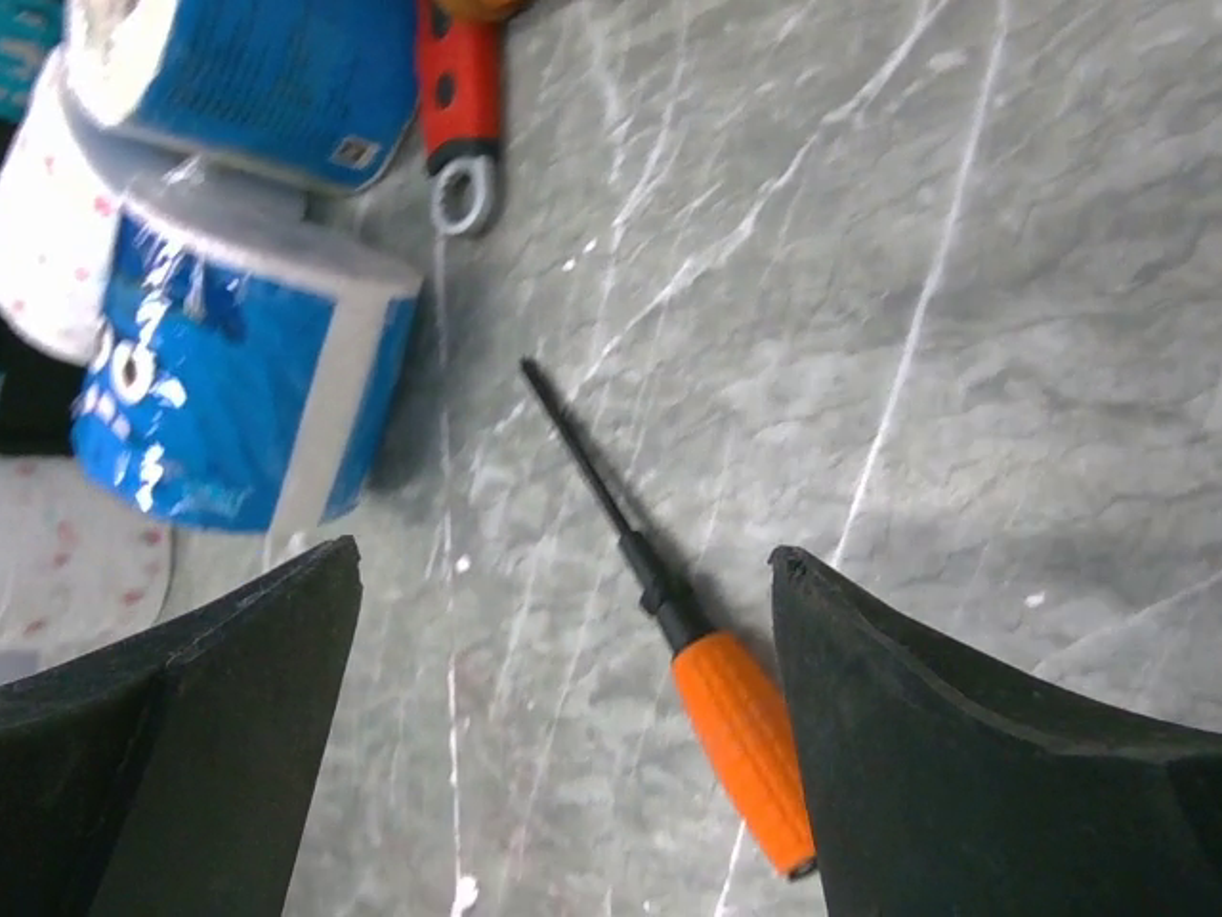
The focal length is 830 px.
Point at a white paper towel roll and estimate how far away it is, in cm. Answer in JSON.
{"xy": [27, 564], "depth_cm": 43.2}
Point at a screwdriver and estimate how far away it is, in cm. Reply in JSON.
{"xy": [730, 696], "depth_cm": 22.2}
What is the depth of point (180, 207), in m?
0.272
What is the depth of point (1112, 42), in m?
0.187
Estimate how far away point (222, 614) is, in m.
0.105
